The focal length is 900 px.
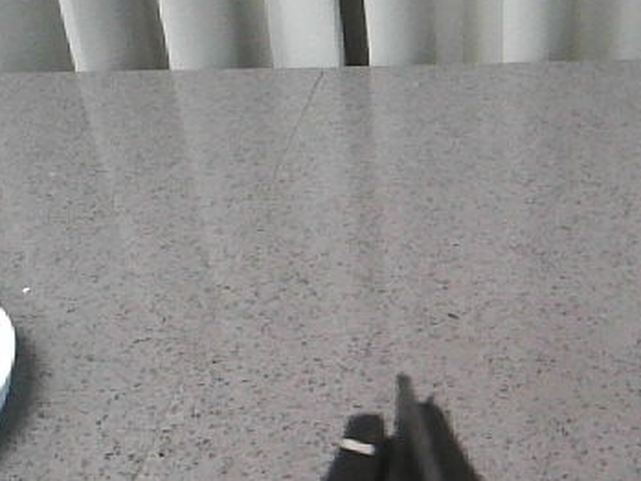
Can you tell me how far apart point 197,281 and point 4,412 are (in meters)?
0.121

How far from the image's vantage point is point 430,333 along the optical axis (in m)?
0.435

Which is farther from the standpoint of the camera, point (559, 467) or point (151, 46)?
point (151, 46)

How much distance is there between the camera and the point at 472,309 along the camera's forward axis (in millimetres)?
449

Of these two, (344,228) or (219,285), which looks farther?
(344,228)

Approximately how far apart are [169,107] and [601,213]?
0.359m

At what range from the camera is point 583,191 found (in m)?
0.543

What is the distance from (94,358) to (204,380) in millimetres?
60

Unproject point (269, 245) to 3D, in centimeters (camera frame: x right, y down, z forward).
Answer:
(-2.9, 0.3, 52.2)

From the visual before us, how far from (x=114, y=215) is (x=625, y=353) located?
0.320 m

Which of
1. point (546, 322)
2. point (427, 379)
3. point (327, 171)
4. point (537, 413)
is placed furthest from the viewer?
point (327, 171)

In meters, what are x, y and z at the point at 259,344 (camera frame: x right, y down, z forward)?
(-0.029, 0.050, 0.441)

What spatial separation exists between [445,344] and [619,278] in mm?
106

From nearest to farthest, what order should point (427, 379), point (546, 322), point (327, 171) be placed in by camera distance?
point (427, 379) → point (546, 322) → point (327, 171)

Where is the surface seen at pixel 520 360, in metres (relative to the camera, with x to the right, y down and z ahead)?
(0.092, 0.055, 0.410)

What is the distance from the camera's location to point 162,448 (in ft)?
1.266

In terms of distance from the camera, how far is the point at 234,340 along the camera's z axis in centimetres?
44.6

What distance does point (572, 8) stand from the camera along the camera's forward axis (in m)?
0.736

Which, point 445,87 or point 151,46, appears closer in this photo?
point 445,87

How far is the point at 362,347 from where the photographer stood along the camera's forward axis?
430 mm

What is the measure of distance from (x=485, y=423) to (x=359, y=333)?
0.087 m

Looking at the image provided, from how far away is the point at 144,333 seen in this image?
1.504 feet

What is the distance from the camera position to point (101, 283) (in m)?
0.504
